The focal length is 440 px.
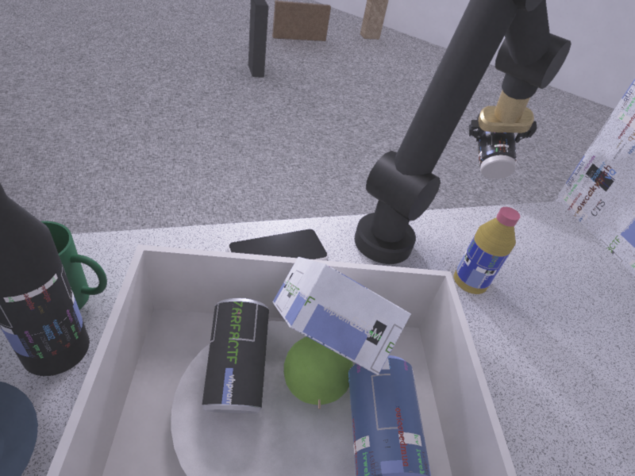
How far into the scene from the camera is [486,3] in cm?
54.2

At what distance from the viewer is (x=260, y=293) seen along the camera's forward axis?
59.0 centimetres

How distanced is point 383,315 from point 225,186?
1.513m

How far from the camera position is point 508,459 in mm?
408

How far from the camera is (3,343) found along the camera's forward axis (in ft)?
1.784

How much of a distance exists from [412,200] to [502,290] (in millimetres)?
246

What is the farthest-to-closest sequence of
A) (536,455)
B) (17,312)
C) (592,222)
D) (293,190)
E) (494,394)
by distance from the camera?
(293,190)
(592,222)
(494,394)
(536,455)
(17,312)

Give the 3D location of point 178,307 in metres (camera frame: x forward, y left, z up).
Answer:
(0.607, 0.192, -0.096)

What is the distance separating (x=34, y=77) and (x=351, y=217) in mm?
2216

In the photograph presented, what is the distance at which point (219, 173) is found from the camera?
1.881 meters

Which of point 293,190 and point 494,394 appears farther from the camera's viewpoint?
point 293,190

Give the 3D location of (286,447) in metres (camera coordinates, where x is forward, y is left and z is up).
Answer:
(0.497, 0.036, -0.237)

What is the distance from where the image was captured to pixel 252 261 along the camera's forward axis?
1.794 ft

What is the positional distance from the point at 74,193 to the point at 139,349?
134.6 cm

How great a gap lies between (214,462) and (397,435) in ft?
0.653

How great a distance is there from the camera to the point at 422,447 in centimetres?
42.5

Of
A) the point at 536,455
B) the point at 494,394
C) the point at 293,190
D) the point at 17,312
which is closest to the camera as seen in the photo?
the point at 17,312

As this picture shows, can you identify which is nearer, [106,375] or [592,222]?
[106,375]

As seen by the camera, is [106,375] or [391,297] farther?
[391,297]

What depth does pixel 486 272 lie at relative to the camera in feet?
2.255

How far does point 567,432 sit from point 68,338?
0.629m

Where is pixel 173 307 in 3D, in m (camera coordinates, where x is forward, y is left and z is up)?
(0.607, 0.200, -0.096)

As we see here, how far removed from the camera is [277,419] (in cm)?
51.8
